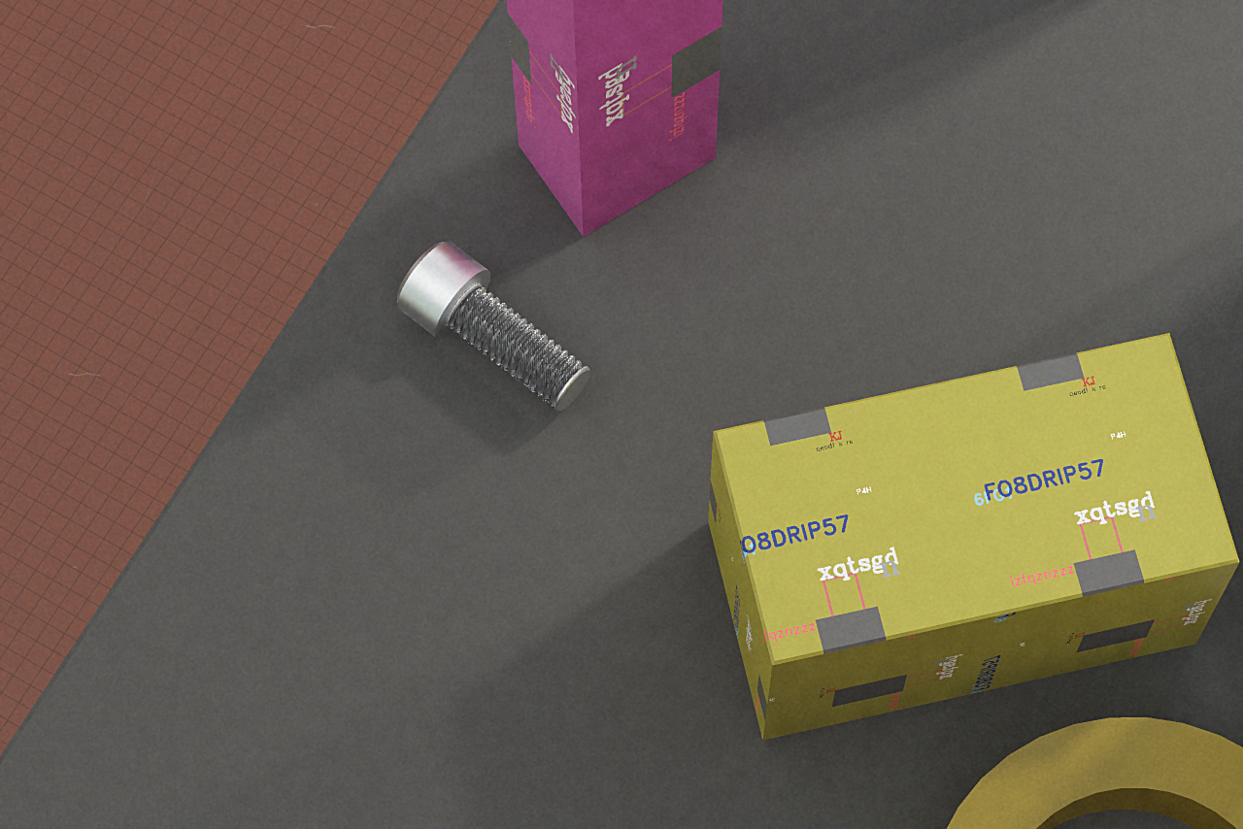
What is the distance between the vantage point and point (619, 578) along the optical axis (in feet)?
3.150

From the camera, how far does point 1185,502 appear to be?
0.887 m

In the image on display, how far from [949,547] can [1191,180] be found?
18.0cm

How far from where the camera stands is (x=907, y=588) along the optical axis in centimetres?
87.9

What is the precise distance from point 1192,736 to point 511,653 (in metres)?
0.191

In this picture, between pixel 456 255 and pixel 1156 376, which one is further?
pixel 456 255

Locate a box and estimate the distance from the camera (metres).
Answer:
[967,535], 0.884 metres

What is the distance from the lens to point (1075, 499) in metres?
0.887

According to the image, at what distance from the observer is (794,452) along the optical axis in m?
0.892

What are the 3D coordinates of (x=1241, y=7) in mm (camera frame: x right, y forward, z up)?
(188, 1023, 123)

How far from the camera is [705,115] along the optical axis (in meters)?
0.972

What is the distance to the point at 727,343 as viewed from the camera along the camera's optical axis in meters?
0.985

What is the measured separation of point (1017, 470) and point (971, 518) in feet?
0.060

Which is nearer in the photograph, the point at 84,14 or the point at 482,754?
the point at 482,754

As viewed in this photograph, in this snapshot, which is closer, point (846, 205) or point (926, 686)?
point (926, 686)

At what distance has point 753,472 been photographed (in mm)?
890

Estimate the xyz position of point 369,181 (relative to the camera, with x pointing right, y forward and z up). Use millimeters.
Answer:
(-130, 1741, 120)

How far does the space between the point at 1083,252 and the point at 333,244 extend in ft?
2.585
